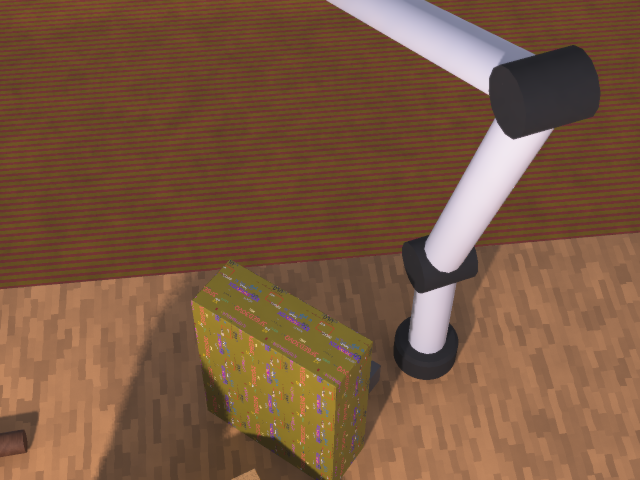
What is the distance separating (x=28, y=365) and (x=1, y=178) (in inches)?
55.34

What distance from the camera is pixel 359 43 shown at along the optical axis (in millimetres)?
2800

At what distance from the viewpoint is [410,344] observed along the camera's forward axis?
3.824ft

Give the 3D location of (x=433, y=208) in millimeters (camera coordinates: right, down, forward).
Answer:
(264, -73, 2448)

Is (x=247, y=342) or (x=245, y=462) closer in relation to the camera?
(x=247, y=342)

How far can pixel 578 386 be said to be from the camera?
117.5cm

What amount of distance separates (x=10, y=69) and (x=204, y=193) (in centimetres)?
67.7

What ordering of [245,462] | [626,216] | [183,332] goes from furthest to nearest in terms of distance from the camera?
[626,216]
[183,332]
[245,462]

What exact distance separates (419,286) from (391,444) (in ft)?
0.630

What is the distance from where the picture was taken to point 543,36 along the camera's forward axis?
282.4cm

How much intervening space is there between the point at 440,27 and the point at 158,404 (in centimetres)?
54.6

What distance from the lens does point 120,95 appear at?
2.670 meters

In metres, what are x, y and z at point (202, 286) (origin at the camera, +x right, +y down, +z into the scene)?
(-0.140, 0.056, 1.255)

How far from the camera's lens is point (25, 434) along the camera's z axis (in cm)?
112.0

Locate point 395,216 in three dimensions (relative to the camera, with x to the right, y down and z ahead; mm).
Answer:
(175, -54, 2432)

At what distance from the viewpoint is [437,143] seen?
101.43 inches

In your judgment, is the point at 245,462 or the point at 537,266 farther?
the point at 537,266

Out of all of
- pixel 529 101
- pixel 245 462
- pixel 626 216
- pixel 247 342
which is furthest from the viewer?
pixel 626 216

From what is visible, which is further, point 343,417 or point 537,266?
point 537,266

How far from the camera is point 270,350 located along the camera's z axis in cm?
95.7

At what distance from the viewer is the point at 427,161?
2.539 m

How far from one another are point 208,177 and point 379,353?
1.372 meters

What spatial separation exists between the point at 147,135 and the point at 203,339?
1625 mm
